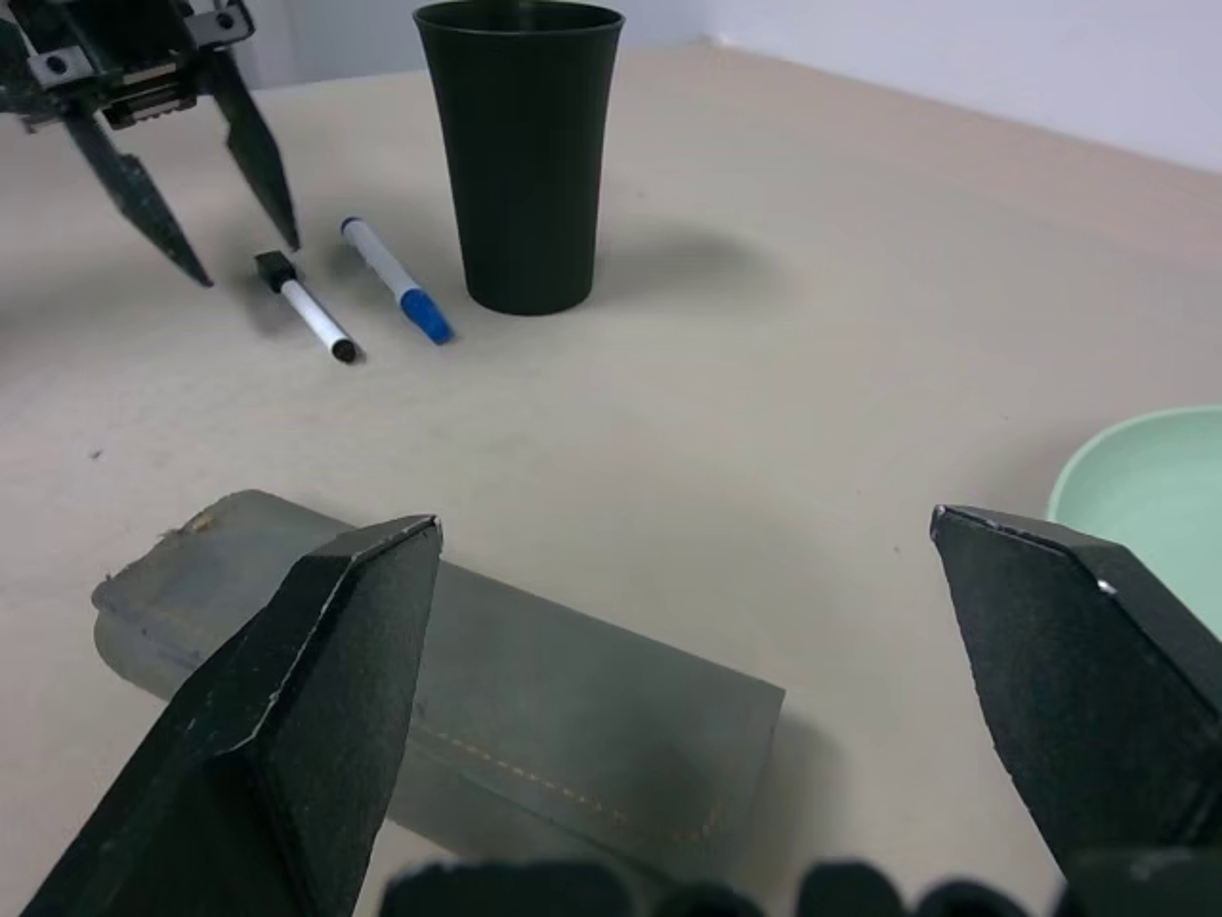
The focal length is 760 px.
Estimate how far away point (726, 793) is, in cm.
14.2
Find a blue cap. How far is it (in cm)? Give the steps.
Pixel: (417, 304)
Opposite edges: (405, 293), (449, 338)
Apparent span = sqrt((449 - 405)^2 + (338 - 293)^2) = 63 px
Physical span: about 2.6 cm
Distance = focal length * physical span / apparent span = 760 * 2.6 / 63 = 31.4 cm
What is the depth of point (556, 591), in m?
0.21
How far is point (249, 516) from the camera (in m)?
0.19
